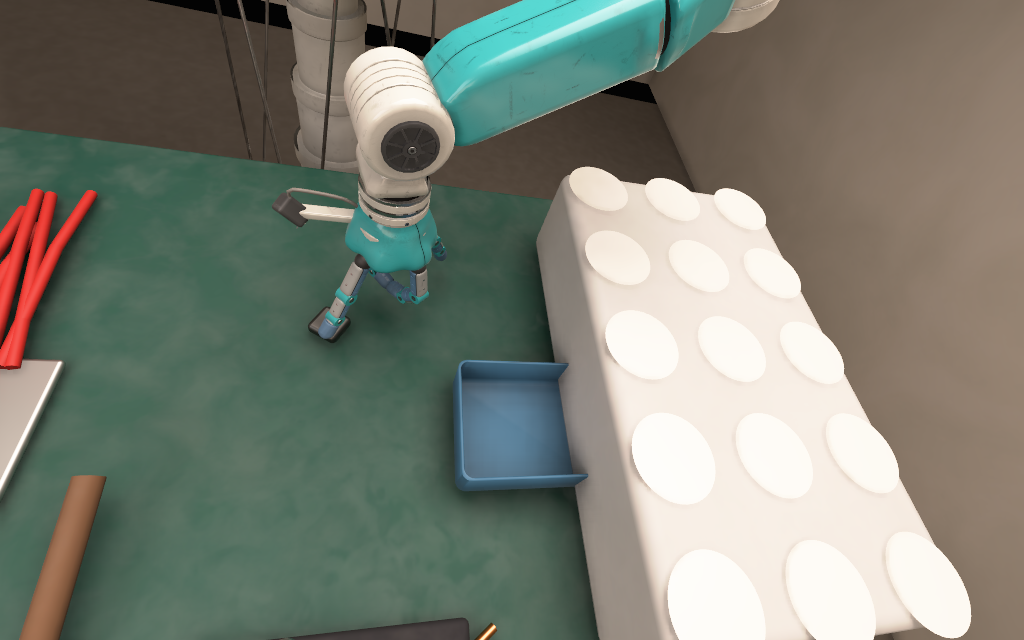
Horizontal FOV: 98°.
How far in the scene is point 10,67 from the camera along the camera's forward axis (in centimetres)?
152.1

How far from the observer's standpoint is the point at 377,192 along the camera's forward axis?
34.3cm

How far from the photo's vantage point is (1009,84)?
105.7 cm

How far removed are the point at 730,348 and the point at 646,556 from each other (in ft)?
0.723

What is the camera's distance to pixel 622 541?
0.359 meters

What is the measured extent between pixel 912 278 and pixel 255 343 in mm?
1567

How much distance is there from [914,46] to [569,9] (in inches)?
61.17

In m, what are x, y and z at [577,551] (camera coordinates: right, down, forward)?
(0.063, 0.224, 0.437)

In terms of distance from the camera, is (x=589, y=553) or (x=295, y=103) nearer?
(x=589, y=553)

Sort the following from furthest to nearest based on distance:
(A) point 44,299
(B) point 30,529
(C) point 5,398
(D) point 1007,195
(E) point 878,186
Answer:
(E) point 878,186 > (D) point 1007,195 > (A) point 44,299 > (C) point 5,398 > (B) point 30,529

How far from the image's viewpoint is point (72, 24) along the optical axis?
5.594 feet

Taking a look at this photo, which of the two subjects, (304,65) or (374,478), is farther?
(304,65)

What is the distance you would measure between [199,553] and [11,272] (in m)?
0.326

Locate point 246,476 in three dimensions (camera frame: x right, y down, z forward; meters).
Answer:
(-0.236, 0.139, 0.401)

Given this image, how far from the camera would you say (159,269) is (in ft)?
1.590

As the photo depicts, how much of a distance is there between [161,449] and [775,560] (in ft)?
1.688

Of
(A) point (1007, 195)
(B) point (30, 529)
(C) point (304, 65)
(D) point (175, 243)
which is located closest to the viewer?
(B) point (30, 529)

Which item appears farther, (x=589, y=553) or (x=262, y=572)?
(x=589, y=553)

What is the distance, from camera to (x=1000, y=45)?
1.077 meters

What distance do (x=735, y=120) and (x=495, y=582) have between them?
2.102 m

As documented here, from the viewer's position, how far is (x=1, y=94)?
145.3 cm

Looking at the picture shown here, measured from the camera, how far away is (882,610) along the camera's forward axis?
341mm

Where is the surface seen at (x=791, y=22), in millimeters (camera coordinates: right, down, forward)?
(1035, -1102, 1669)
